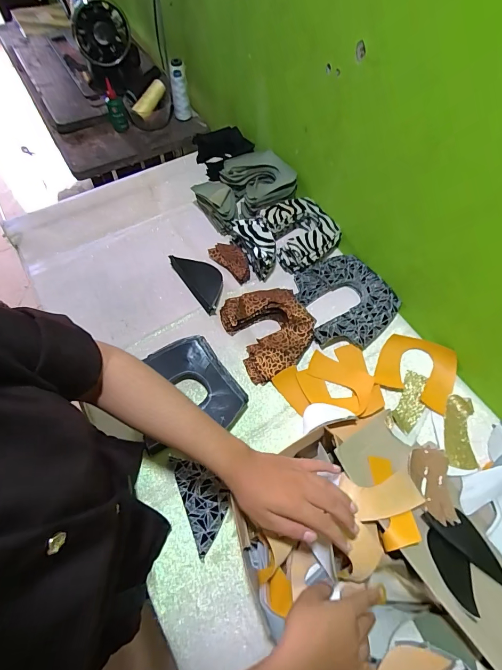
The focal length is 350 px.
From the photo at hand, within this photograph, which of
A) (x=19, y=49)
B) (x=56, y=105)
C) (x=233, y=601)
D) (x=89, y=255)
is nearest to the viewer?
(x=233, y=601)

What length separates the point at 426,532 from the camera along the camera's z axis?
457 mm

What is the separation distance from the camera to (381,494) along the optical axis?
17.92 inches

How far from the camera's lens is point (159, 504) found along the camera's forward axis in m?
0.53

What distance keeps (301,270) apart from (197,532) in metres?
0.51

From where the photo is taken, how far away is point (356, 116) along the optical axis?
1.943ft

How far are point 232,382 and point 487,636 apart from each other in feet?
1.44

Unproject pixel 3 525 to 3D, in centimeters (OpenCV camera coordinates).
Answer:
(-15.1, 11.6, 21.3)

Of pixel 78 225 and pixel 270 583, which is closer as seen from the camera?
pixel 270 583

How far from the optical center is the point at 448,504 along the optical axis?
1.653 feet

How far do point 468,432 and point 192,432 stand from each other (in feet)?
1.56

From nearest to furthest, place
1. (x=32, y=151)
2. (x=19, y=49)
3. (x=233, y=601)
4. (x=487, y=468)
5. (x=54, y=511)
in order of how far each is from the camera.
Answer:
(x=54, y=511) < (x=233, y=601) < (x=487, y=468) < (x=19, y=49) < (x=32, y=151)

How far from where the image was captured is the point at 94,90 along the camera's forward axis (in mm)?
1033

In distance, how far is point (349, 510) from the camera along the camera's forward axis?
1.260ft

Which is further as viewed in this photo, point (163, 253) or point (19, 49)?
point (19, 49)

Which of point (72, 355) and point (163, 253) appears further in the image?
point (163, 253)

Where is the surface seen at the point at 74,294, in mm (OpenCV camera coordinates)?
(-370, -86, 731)

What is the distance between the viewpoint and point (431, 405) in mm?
608

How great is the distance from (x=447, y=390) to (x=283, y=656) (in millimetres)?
471

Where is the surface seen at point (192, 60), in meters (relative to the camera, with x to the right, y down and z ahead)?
(-0.178, -0.837, 1.063)

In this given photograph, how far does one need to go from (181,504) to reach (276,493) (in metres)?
0.23

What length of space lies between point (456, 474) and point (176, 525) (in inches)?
17.39

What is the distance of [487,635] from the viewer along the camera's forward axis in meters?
0.38
